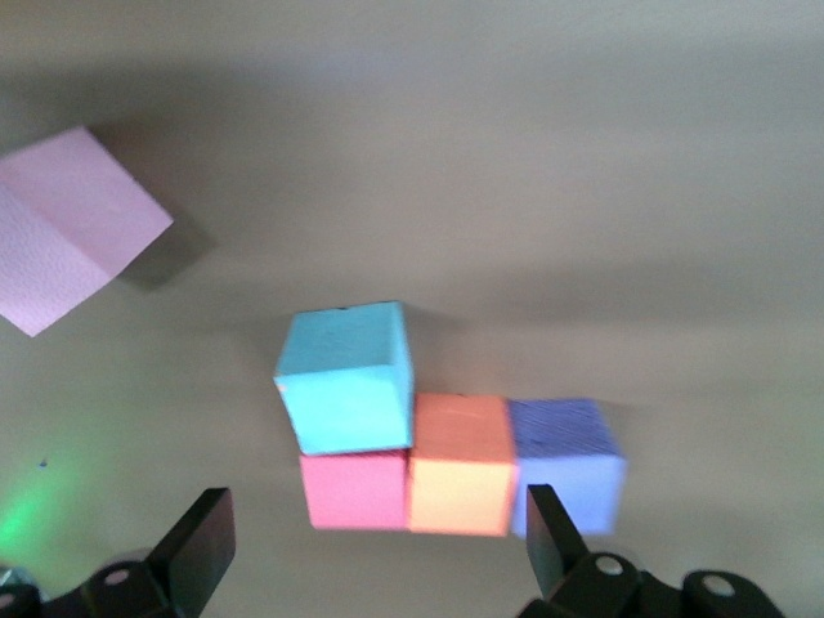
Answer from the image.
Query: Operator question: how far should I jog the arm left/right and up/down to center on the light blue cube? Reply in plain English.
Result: Aligning the claw with the light blue cube in the tool frame takes 23 millimetres to the left and 17 millimetres up.
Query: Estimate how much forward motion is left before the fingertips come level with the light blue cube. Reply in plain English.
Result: Ignoring sideways offset, the light blue cube is ahead of the fingertips along the approach axis by 87 millimetres.
